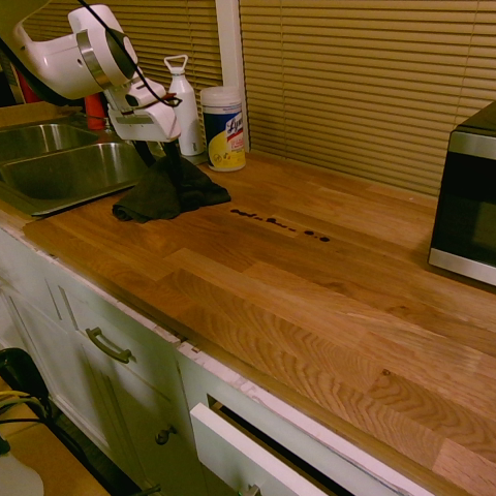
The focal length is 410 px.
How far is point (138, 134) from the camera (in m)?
0.875
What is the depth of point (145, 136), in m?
0.864
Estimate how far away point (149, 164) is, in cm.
94.5
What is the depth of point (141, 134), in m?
0.869
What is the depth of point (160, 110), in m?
0.798
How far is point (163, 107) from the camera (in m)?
0.802
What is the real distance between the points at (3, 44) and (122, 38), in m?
0.179
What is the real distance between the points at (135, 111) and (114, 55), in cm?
13.5
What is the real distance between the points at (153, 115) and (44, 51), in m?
0.191
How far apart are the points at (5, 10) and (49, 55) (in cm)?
15.9
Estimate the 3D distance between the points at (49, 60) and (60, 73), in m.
0.024
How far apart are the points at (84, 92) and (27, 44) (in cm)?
11.1
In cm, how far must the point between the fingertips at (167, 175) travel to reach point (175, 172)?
5.4
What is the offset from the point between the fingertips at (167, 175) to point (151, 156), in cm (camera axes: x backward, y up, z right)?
-0.2, 4.3, -3.9
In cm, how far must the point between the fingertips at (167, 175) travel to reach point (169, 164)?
6.1
